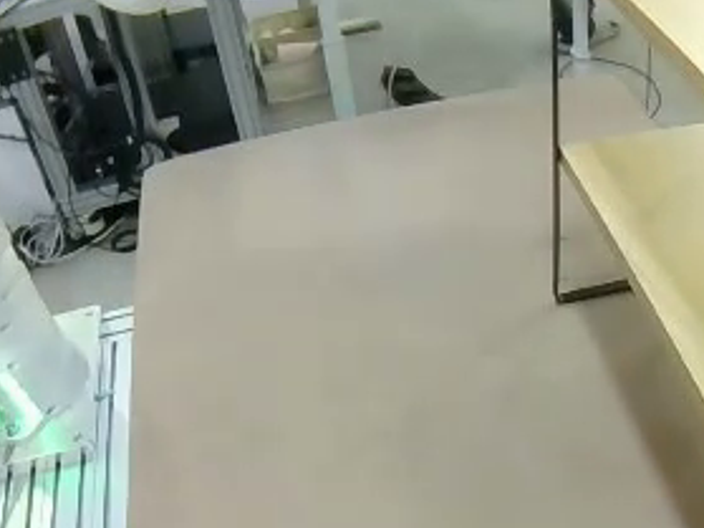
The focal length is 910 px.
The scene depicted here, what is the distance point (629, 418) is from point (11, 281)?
630 millimetres

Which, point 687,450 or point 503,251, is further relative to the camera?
point 503,251

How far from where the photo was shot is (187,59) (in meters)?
2.780

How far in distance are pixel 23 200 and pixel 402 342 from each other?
2018 millimetres

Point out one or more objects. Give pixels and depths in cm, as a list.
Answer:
- brown table (389,506): 65.9 cm

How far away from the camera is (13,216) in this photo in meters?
2.540

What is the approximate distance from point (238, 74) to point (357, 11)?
3.357ft

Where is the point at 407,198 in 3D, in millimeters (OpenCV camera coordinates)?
(58, -70, 965)

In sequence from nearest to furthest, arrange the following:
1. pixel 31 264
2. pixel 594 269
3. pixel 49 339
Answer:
pixel 594 269 → pixel 49 339 → pixel 31 264

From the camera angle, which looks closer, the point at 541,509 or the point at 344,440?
the point at 541,509

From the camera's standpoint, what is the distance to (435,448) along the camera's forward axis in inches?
27.49

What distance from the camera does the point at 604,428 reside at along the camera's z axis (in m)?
0.685

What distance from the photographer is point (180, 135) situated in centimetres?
254.5

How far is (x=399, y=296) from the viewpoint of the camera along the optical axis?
33.25 inches

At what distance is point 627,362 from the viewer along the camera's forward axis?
0.734m

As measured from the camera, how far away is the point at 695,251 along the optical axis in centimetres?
58.7

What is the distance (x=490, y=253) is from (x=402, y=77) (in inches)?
77.81

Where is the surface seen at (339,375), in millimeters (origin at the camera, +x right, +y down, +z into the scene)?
(-11, 95, 776)
